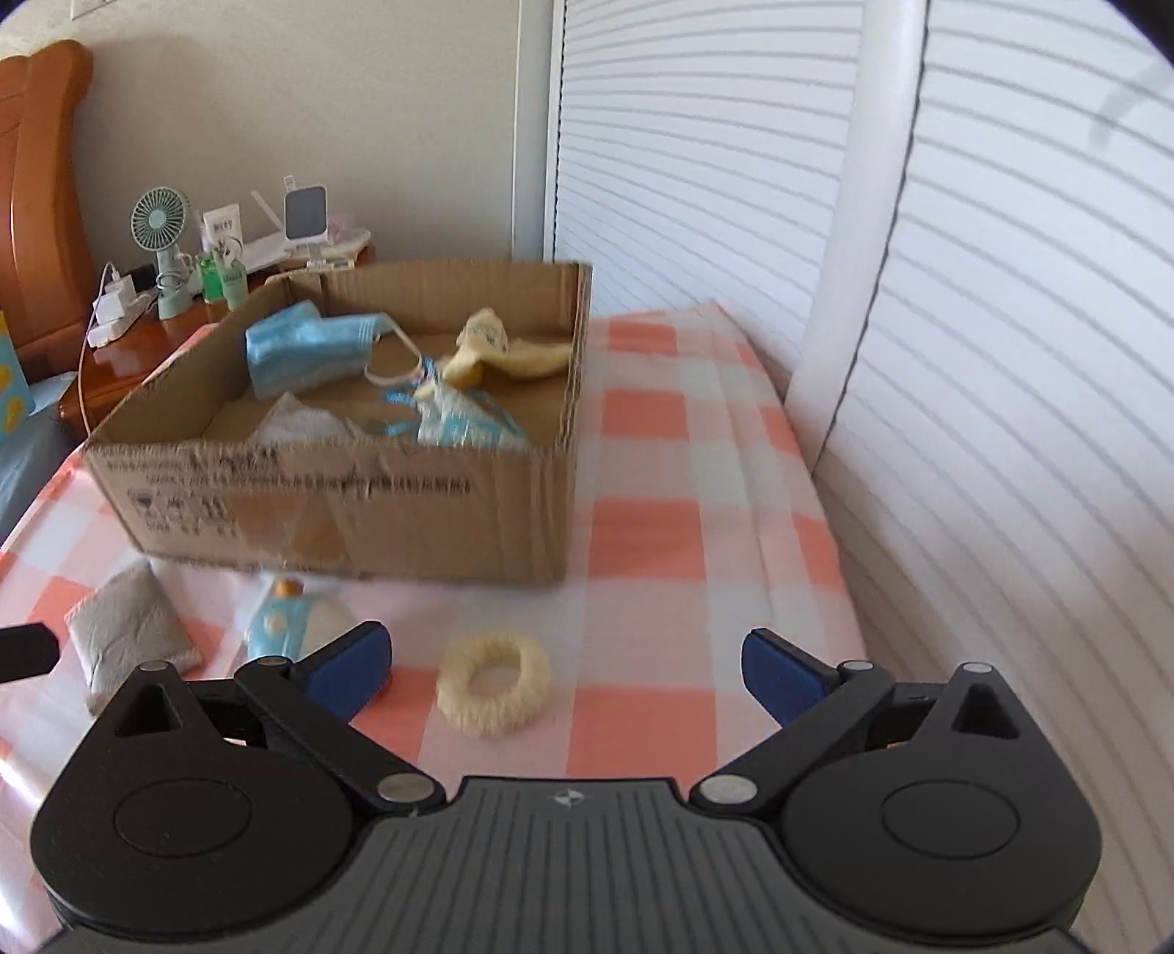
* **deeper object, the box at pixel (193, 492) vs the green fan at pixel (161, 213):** green fan
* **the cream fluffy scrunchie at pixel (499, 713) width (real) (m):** 0.044
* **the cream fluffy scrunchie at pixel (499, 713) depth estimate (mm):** 194
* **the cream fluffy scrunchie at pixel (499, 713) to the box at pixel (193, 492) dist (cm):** 16.9
